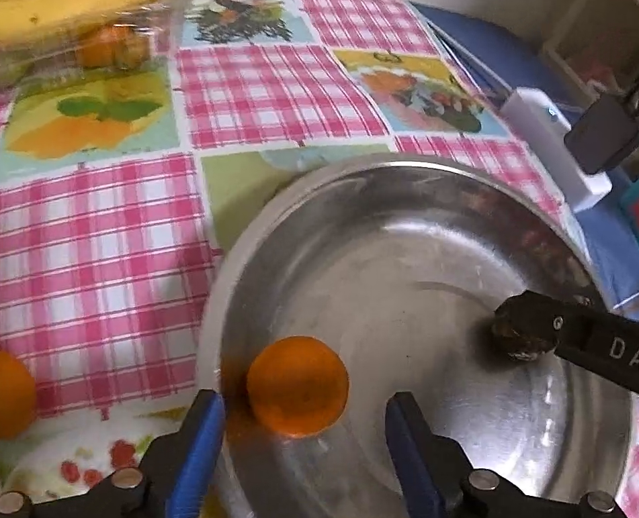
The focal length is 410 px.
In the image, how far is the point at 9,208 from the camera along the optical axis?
0.17 meters

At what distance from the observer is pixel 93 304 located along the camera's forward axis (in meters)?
0.17

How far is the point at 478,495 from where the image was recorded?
0.07 m

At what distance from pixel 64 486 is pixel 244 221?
0.15 m

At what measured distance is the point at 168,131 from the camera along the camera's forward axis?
0.22m

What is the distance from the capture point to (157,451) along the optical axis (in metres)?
0.08

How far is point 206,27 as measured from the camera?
29.4 cm

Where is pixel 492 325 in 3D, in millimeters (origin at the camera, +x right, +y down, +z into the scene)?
(95, 35, 211)

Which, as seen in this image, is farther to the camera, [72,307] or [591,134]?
[591,134]

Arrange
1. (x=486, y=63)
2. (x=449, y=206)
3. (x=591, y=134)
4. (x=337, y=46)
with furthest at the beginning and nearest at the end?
1. (x=486, y=63)
2. (x=337, y=46)
3. (x=591, y=134)
4. (x=449, y=206)

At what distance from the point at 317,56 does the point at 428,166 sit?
153 mm

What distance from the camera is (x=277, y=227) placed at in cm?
17.4

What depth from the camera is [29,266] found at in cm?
16.3

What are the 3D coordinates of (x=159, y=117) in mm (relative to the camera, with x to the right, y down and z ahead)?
(-93, -86, 222)

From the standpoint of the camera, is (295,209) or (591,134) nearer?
(295,209)

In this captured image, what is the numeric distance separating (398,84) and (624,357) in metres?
0.26

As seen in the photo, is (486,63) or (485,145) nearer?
(485,145)

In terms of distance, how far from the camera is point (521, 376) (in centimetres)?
20.5

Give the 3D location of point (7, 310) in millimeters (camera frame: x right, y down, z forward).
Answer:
(-146, 21, 152)

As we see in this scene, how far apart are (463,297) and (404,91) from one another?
0.17 meters

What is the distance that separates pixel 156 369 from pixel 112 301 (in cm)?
3.8

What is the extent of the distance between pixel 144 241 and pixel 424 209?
5.84 inches

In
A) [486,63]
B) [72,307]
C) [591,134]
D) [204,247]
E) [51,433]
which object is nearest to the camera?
[51,433]
